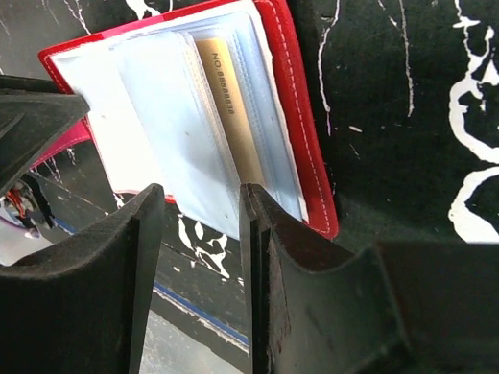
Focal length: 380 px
<question>Suppose you drive the end effector forward by 2.5 inches. Would you still come up short of the gold credit card located at (213, 50)?</question>
<answer>no</answer>
